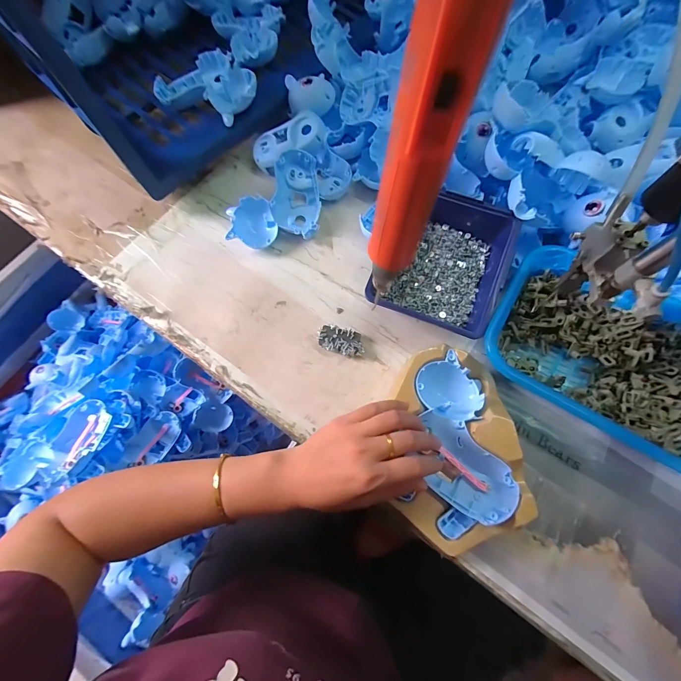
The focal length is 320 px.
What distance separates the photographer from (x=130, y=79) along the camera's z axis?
572 mm

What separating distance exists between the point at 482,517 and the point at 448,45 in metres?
0.349

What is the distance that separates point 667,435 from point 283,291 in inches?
18.16

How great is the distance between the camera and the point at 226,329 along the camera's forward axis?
0.417 m

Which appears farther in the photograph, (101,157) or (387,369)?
(101,157)

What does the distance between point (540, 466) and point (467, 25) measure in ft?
1.319

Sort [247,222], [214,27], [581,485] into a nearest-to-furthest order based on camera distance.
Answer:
1. [581,485]
2. [247,222]
3. [214,27]

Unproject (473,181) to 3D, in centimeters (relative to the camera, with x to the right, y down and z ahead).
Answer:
(17.6, -21.1, 42.7)

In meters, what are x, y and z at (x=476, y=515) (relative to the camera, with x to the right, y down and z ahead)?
(0.131, 0.168, 0.310)

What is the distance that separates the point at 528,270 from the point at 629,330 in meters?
0.135

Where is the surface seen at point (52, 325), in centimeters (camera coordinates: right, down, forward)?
(-72.7, -3.7, 81.5)

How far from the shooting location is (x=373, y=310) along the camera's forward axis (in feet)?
1.419

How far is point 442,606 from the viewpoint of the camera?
1.542ft

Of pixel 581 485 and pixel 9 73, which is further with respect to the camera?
pixel 9 73

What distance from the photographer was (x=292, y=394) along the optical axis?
38.8 cm

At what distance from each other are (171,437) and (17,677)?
417 millimetres

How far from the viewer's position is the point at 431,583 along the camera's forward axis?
485mm

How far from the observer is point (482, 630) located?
451 mm

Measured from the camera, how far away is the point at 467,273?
1.359 ft

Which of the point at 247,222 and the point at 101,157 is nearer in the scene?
the point at 247,222

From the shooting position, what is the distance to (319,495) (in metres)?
0.274

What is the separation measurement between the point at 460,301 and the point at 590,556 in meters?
0.299

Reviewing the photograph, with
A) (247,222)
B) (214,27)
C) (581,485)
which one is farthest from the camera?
(214,27)
